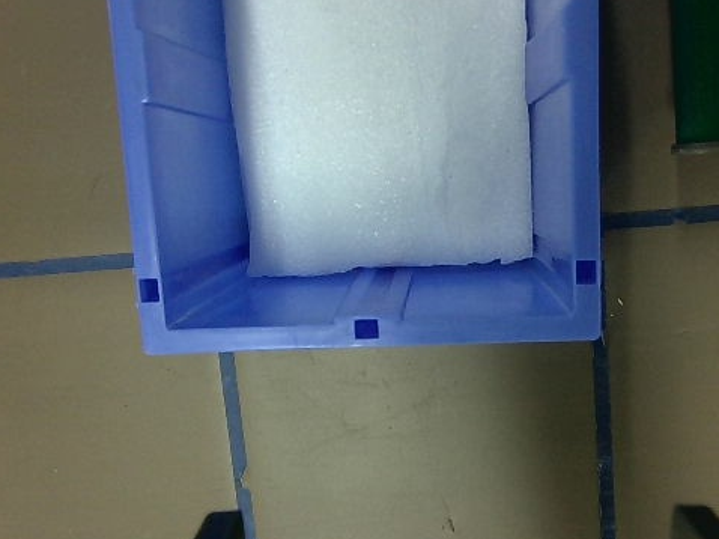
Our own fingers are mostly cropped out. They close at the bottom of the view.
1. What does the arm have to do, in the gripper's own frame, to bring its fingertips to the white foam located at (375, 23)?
left: 27mm / up: 170mm / forward: 245mm
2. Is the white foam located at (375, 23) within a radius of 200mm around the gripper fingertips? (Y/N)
N
